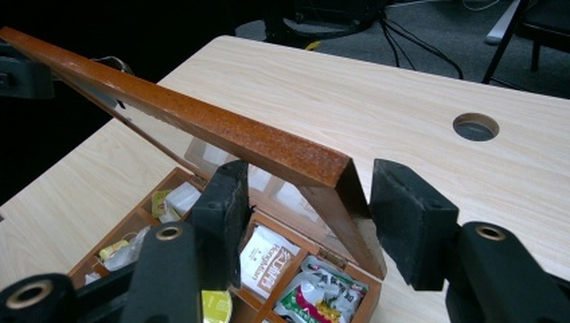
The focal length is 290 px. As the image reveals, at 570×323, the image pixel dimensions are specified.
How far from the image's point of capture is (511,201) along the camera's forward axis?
0.29m

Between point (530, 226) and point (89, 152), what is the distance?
0.61 meters

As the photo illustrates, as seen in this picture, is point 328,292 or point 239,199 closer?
point 239,199

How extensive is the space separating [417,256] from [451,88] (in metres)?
0.41

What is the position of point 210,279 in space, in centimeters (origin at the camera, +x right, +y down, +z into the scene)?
(-1.8, 2.9, 7.3)

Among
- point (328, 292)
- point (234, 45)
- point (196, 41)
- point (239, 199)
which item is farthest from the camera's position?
point (196, 41)

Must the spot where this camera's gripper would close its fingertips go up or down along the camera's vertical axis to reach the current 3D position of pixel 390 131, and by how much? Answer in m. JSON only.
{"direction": "up", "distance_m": 0.046}

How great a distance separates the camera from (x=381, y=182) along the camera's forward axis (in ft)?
0.30

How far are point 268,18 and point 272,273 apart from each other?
1637 mm

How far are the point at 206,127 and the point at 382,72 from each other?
17.36 inches

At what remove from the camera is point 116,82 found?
108 mm

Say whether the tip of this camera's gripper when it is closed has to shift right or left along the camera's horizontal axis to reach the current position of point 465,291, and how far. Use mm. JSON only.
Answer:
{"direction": "right", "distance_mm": 32}

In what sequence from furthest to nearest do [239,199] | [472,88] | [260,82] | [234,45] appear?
[234,45]
[260,82]
[472,88]
[239,199]

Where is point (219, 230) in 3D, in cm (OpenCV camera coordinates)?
(-1.5, 1.6, 6.9)

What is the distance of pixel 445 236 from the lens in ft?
0.23

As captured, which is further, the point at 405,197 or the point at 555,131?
the point at 555,131

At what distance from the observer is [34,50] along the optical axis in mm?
169

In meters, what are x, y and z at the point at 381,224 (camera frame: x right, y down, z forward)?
(0.030, 0.020, 0.092)

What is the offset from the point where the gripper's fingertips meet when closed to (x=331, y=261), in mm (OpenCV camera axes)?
(30, 76, 129)

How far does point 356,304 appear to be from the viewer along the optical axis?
22.6 cm

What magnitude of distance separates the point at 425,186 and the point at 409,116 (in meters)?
0.34

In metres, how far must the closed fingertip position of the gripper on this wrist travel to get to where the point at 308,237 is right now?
0.15

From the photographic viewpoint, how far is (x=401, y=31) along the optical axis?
5.288ft

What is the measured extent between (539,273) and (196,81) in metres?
0.58

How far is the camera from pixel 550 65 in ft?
4.00

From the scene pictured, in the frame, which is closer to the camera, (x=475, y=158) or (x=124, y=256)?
(x=124, y=256)

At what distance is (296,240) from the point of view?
25.9cm
